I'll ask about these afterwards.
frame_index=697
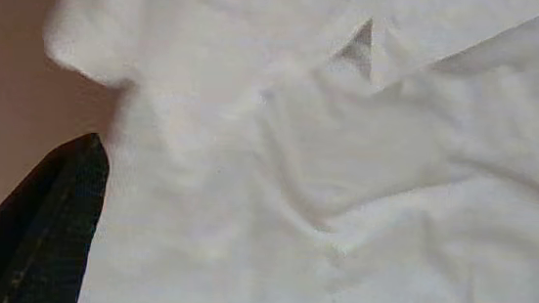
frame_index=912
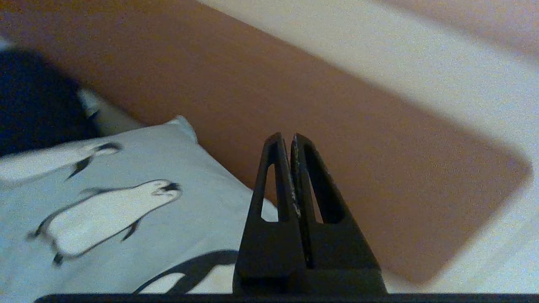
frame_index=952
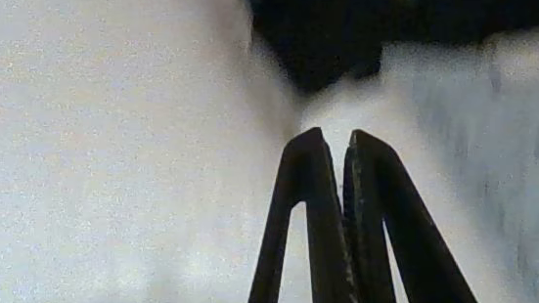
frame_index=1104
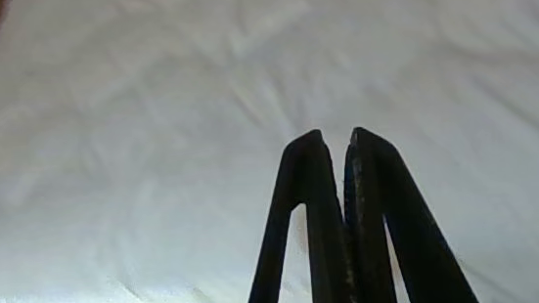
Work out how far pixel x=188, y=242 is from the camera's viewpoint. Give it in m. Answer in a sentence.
The camera's distance to pixel x=188, y=242 comes out to 0.71 m.
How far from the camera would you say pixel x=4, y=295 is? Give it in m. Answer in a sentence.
In camera coordinates, pixel x=4, y=295 has a depth of 1.00 m.
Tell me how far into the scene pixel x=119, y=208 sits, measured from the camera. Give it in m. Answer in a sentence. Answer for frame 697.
Pixel x=119, y=208 is at a depth of 1.29 m.
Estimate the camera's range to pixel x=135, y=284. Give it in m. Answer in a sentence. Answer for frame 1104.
The photo places pixel x=135, y=284 at a depth of 0.76 m.
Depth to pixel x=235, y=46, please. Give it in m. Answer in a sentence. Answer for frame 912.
From where the picture was taken, pixel x=235, y=46 is about 0.50 m away.
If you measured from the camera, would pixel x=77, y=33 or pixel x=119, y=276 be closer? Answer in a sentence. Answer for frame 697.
In the depth comparison of pixel x=77, y=33 and pixel x=119, y=276, the closer one is pixel x=119, y=276.
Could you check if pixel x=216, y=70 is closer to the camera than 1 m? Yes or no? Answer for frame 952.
yes
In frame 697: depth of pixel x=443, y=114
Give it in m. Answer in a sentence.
Pixel x=443, y=114 lies at roughly 0.59 m from the camera.
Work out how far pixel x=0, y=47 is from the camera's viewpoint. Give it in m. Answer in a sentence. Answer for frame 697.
The depth of pixel x=0, y=47 is 2.15 m.
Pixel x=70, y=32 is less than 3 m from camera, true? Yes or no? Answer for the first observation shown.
yes
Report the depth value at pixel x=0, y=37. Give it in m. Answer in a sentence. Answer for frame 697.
The camera depth at pixel x=0, y=37 is 2.15 m.
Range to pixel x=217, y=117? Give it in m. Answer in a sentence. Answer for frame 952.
In camera coordinates, pixel x=217, y=117 has a depth of 0.63 m.
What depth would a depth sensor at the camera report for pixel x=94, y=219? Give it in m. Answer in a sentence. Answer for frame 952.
Relative to the camera, pixel x=94, y=219 sits at a depth of 0.57 m.
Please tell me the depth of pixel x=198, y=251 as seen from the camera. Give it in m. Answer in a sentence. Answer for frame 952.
Pixel x=198, y=251 is at a depth of 0.59 m.
